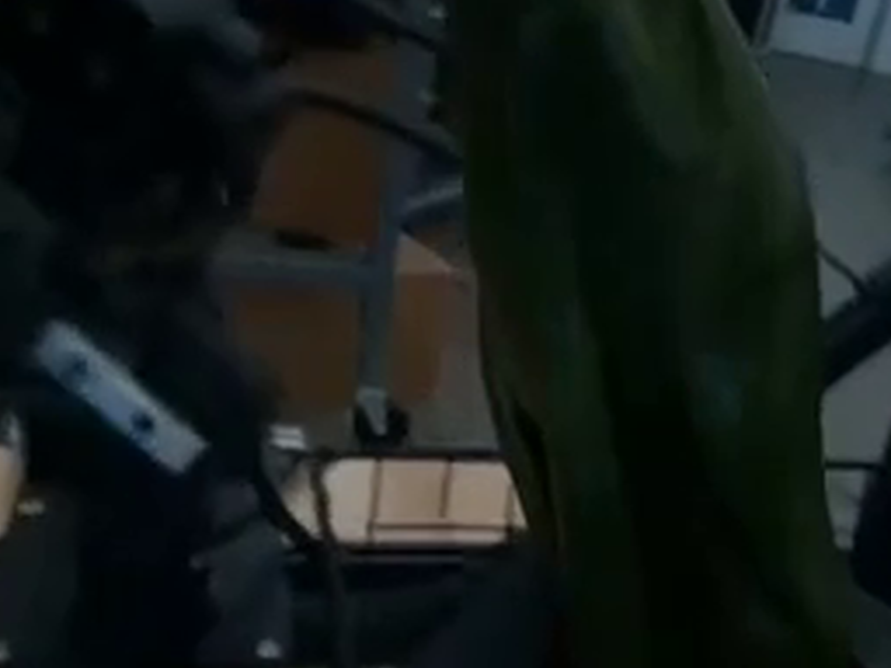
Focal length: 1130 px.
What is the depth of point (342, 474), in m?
0.642
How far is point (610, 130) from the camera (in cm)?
7.9
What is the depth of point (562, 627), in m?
0.088
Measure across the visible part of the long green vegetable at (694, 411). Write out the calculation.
Actual size ≈ 2.5 cm
Edges: (500, 435), (818, 396)
Apparent size = √((818 - 500)² + (435 - 396)²) = 320 px
